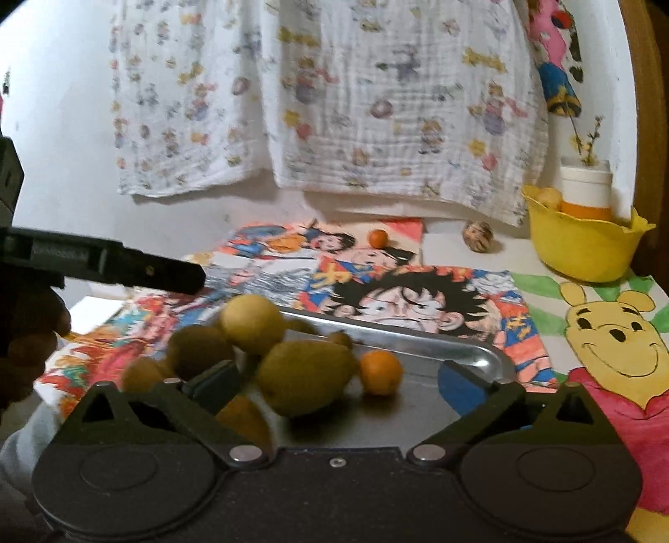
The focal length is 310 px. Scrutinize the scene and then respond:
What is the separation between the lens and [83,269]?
0.11 metres

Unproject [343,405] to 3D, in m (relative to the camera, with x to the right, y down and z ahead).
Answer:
(0.004, 0.088, 0.224)

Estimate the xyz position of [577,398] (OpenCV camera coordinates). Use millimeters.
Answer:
(67, 31, 65)

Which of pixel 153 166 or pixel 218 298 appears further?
pixel 153 166

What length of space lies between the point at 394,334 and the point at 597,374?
201 mm

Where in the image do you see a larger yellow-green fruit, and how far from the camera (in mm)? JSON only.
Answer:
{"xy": [305, 376], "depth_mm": 194}

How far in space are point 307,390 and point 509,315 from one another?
0.23 meters

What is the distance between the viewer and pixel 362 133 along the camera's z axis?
46.8 centimetres

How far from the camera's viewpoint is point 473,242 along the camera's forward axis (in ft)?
1.46

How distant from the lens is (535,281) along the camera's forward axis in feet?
1.17

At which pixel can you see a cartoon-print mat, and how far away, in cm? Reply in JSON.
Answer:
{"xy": [602, 334], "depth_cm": 24.5}

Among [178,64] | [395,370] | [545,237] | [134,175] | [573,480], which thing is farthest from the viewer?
[134,175]

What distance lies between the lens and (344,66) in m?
0.42

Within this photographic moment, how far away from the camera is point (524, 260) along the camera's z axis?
41.6cm

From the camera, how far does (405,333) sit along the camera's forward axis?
0.27 metres

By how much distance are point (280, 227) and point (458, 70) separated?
17.27 inches

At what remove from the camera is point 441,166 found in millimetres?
457

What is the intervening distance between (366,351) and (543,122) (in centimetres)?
44.6

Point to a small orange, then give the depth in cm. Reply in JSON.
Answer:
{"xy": [381, 373], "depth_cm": 21.7}

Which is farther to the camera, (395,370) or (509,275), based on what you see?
(509,275)
